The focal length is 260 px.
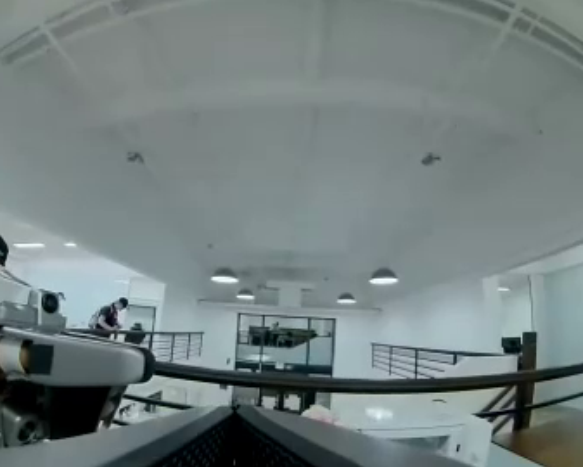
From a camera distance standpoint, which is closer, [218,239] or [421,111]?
[421,111]

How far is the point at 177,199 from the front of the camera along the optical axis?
14.415ft

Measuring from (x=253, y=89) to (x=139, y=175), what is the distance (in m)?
2.242

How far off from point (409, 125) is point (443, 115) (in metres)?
0.416

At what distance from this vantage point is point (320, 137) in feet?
11.099

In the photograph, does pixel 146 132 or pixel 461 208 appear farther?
pixel 461 208

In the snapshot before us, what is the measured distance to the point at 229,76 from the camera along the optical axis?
2.513 metres

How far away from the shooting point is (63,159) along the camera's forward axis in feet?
7.735

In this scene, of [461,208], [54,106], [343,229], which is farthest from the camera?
[343,229]

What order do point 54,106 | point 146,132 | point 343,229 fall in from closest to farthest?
point 54,106 < point 146,132 < point 343,229

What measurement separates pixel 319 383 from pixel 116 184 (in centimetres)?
368.2

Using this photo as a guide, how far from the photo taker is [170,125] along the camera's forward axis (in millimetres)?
2967

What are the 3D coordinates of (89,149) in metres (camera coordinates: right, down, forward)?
(-2.452, -1.169, 2.687)

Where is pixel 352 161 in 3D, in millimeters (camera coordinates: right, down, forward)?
(862, -1020, 3790)

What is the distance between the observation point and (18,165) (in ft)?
5.960

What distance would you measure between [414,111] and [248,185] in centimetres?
259.6

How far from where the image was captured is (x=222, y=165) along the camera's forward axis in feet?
12.426

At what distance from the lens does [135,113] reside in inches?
105.78

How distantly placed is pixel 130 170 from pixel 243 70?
2258 millimetres

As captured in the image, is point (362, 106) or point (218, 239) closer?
point (362, 106)

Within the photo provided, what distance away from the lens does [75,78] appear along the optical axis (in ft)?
6.640

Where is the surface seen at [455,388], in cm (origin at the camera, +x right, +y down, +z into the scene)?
(95.2, 80.2, 122.2)

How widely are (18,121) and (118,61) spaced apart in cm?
118.4
